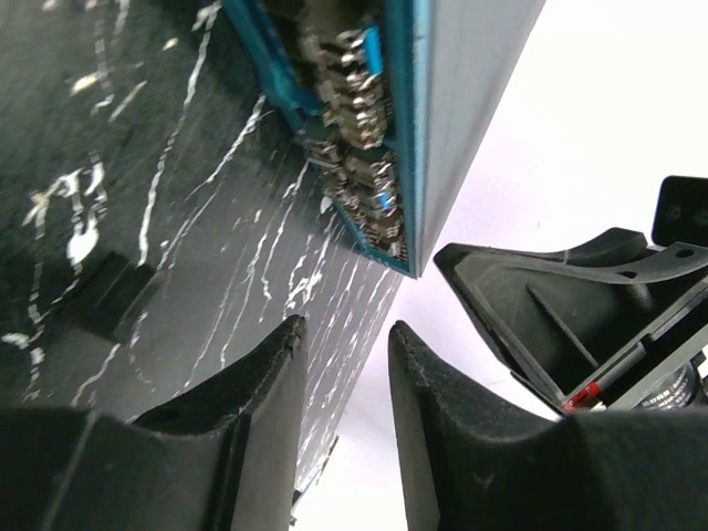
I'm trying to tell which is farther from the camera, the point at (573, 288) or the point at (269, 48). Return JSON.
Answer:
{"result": "point at (573, 288)"}
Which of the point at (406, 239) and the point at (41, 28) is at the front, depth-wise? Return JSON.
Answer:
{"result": "point at (41, 28)"}
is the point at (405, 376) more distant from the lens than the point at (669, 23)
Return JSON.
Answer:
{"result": false}
